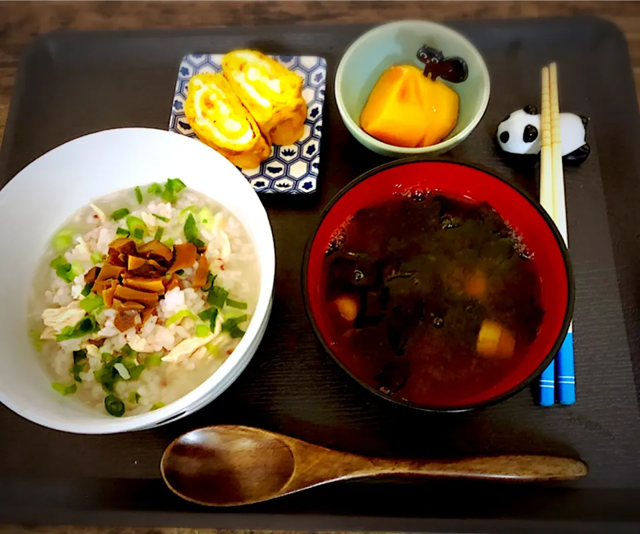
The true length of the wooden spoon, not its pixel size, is 20.0 centimeters.
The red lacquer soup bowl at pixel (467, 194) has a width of 11.9 centimeters.
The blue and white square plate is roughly 9.5 centimeters across.
